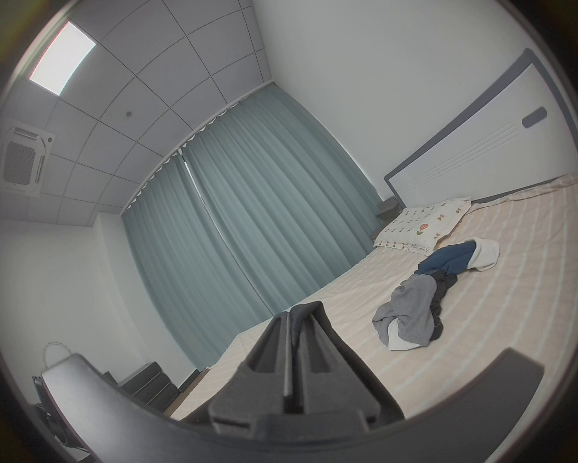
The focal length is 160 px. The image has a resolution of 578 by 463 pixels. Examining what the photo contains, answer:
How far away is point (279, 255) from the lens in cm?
161.3

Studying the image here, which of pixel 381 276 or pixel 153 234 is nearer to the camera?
pixel 381 276

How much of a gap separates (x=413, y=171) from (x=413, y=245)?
1.844 feet

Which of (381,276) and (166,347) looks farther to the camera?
(166,347)

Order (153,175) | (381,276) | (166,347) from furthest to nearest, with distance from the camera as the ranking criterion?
(153,175)
(166,347)
(381,276)

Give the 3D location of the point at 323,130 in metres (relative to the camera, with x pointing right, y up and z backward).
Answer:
(0.417, 1.187, -1.611)

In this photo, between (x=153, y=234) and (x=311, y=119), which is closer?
(x=311, y=119)

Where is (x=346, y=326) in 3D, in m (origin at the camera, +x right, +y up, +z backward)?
(0.251, -0.408, -0.591)

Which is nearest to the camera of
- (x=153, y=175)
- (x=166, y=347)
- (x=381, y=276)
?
(x=381, y=276)

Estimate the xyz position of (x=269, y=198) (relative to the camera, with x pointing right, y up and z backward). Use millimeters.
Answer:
(-203, 358, -1654)

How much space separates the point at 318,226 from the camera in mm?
1588

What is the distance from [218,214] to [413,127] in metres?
1.930

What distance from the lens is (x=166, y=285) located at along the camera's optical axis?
1761 mm

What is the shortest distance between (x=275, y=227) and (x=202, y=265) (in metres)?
1.002

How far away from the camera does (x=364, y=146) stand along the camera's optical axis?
1.249 meters

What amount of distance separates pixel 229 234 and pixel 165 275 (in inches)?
46.95

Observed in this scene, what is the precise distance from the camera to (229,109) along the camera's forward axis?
1.787 meters

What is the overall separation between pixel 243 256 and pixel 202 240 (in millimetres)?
561

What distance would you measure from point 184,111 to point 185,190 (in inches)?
40.87

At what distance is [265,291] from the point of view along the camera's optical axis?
1.609 metres

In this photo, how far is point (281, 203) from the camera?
5.375 ft

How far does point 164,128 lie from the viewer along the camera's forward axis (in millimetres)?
1440

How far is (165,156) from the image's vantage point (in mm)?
1815
